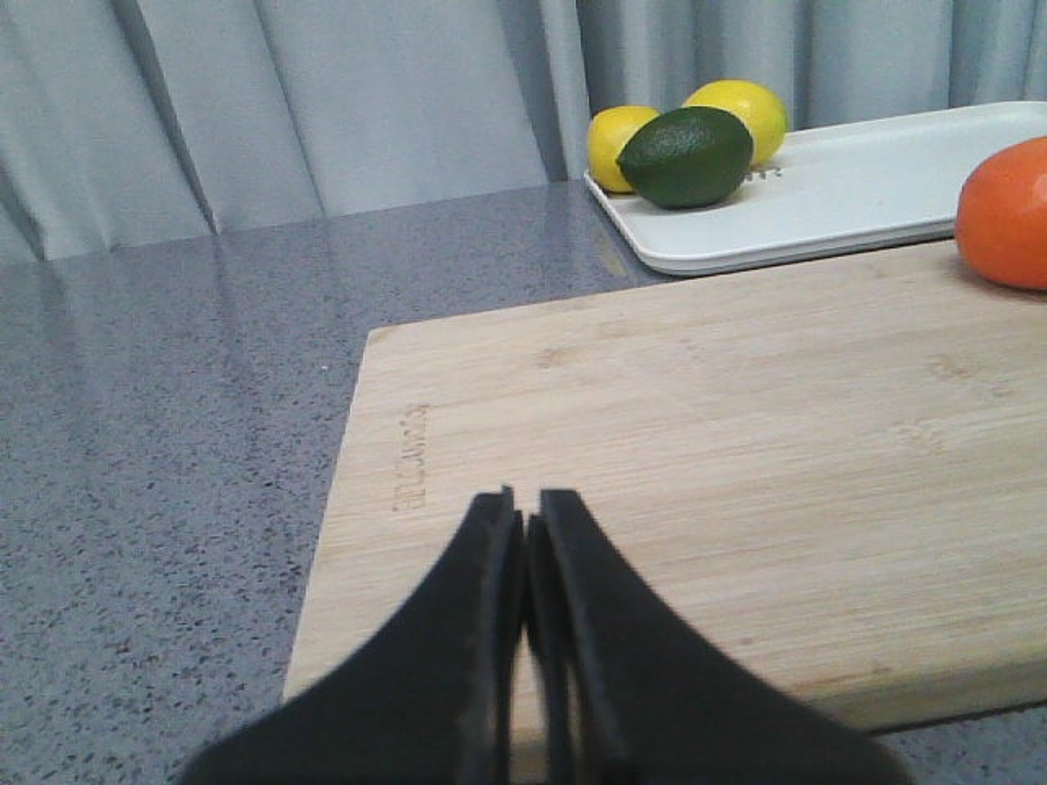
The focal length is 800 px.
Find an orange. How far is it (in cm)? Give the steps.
Position in the image: (1002, 213)
Opposite edges: (1001, 151), (1001, 283)
Size in the image = 283 - 151 = 132 px
Physical size ≈ 5.3 cm
Depth = focal length × physical size / size in the image = 800 × 5.3 / 132 = 32.1 cm
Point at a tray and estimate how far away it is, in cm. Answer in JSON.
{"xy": [871, 183], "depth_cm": 53.2}
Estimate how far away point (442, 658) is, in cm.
7.2
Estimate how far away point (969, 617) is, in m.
0.175
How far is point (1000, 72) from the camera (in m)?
0.693
